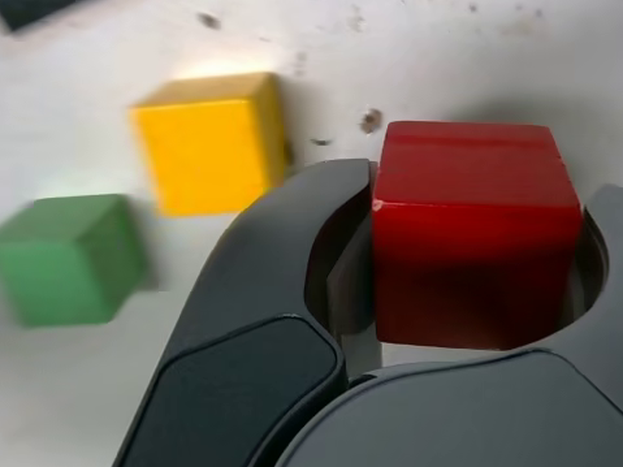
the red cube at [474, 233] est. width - 3.8 centimetres
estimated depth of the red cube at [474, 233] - 9.6 centimetres
